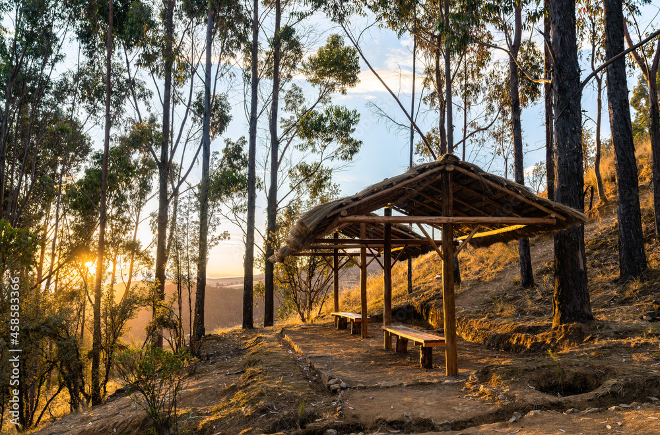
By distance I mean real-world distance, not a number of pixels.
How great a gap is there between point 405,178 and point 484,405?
3.03m

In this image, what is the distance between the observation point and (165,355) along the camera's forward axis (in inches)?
190

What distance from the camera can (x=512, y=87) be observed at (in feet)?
40.1

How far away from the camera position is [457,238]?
9.41 m

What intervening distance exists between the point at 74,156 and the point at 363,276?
55.8 feet

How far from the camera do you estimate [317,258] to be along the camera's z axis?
16.9 m

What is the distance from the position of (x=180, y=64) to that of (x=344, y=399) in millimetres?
15986

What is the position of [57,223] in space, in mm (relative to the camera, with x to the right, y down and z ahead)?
(-13858, 286, 20750)

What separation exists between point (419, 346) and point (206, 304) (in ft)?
126

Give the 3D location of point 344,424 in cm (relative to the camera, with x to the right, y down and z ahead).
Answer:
(15, 207, 407)

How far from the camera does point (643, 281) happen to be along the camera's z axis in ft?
26.8

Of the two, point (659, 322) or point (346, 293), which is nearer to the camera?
point (659, 322)

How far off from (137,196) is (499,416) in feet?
67.6

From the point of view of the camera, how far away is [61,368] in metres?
9.11

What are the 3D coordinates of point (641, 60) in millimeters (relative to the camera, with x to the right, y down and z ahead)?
(8630, -4338, 11281)

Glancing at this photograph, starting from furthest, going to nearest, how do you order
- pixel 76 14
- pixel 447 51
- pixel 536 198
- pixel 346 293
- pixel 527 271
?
pixel 346 293
pixel 76 14
pixel 447 51
pixel 527 271
pixel 536 198

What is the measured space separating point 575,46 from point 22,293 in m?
12.4

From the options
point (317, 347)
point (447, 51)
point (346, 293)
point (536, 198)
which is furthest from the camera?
point (346, 293)

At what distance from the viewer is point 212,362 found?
9.54 metres

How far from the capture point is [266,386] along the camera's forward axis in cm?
533

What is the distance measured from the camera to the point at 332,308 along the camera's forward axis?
58.9 ft

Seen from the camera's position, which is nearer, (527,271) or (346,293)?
(527,271)
